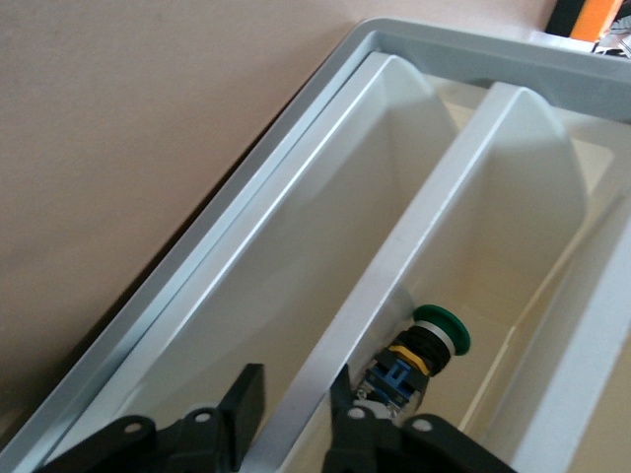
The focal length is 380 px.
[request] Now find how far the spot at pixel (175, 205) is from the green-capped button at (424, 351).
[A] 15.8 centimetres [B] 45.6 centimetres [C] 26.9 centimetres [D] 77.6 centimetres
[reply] A
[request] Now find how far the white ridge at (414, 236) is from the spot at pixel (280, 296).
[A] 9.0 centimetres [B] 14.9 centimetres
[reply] A
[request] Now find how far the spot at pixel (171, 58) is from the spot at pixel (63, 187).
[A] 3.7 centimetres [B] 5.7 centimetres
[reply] B
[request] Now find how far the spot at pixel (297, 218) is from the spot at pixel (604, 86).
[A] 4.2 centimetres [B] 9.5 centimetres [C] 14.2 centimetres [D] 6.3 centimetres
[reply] C
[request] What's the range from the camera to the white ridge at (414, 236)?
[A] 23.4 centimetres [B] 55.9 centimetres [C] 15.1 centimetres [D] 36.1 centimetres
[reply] C
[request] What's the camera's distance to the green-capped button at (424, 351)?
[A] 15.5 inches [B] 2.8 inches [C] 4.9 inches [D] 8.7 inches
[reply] D
